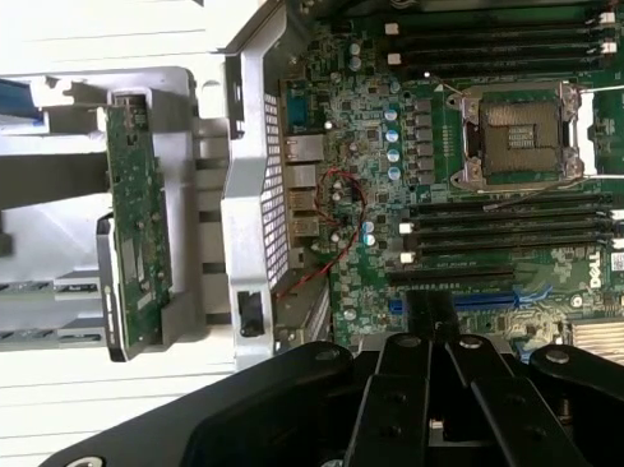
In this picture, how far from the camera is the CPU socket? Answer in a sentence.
The CPU socket sits about 358 mm away.
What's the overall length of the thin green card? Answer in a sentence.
It measures roughly 160 mm.
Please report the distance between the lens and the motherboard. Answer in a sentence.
It's 361 mm away.
